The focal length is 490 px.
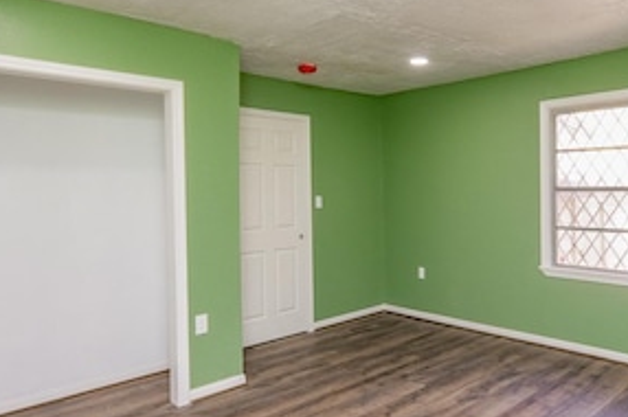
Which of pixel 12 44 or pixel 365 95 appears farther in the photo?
pixel 365 95

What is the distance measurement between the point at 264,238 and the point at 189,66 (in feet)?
5.73

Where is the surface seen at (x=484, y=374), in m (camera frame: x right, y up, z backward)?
(1.23, -1.16, -3.36)

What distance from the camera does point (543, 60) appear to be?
3613mm

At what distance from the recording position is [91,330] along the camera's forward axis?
368 cm

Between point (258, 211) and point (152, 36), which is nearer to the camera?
point (152, 36)

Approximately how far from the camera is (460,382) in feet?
10.7

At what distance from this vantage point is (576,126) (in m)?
3.67

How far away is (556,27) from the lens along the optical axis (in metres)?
2.86

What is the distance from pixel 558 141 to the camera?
3765 millimetres

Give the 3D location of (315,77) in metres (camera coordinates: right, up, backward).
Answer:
(0.07, 1.18, -4.42)

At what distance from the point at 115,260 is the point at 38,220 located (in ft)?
1.77

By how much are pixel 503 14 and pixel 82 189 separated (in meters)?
2.95

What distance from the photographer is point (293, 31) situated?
10.3ft

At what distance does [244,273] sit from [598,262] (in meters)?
2.90

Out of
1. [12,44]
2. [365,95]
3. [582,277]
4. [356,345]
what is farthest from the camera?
[365,95]

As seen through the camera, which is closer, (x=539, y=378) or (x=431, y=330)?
(x=539, y=378)

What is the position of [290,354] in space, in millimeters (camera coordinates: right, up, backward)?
(-120, -1163, -4115)

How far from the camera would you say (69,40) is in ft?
9.40

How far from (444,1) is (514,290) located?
101 inches

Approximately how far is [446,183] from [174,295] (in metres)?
2.60

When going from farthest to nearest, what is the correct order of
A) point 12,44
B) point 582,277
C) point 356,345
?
point 356,345, point 582,277, point 12,44

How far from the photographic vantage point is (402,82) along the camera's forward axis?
14.9ft
